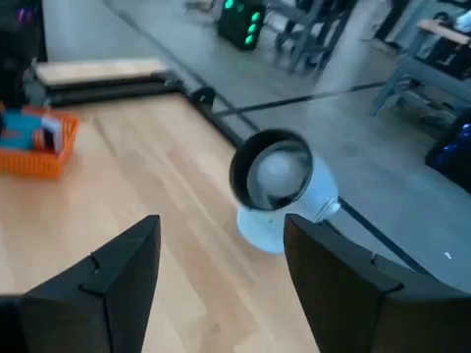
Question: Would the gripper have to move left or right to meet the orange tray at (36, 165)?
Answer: Left

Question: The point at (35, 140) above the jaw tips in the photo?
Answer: Yes

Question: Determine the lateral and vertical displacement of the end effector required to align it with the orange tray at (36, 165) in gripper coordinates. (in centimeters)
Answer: 24.5 cm left; 9.7 cm down

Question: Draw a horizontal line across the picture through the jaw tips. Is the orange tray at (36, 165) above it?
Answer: Yes

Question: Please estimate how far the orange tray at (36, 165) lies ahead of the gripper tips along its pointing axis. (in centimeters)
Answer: Approx. 34.5 cm

